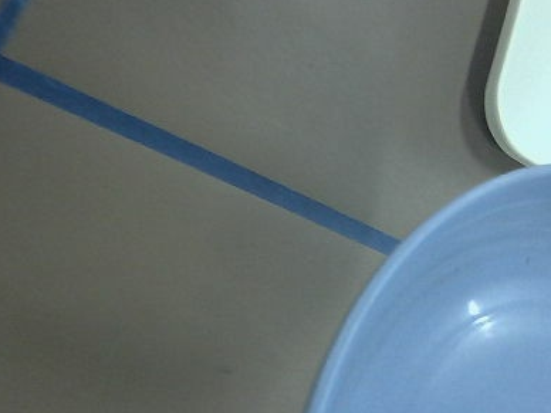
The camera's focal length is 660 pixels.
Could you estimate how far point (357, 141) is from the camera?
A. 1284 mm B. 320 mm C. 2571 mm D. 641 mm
B.
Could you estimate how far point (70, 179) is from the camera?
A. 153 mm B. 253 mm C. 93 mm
B.
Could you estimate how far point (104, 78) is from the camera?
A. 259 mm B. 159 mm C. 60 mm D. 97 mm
A.
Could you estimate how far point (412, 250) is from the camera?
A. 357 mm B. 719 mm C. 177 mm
C.
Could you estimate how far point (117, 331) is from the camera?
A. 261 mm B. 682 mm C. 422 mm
A.
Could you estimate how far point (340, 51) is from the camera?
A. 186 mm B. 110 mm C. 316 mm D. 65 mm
C.
